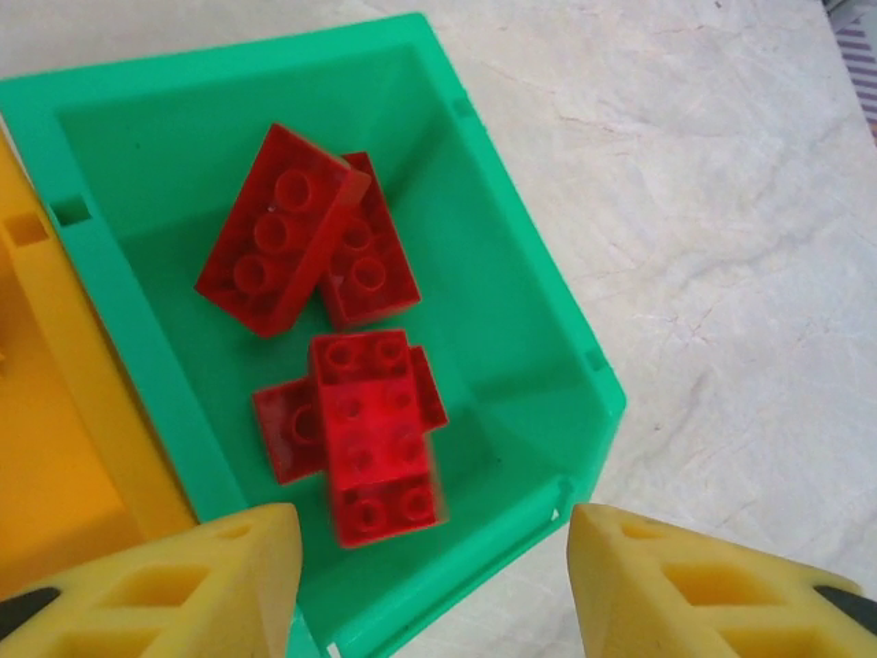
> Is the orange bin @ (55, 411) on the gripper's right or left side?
Left
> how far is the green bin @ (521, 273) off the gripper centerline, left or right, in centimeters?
2.8 centimeters to the right
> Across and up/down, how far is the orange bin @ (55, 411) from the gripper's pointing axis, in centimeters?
12.2 centimeters to the left, 2.7 centimeters down
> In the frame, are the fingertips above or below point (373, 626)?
Above
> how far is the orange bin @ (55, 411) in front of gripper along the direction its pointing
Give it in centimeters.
7.5 centimeters
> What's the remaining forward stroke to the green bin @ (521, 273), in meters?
0.092 meters
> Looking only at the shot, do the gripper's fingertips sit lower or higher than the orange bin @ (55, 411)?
Lower
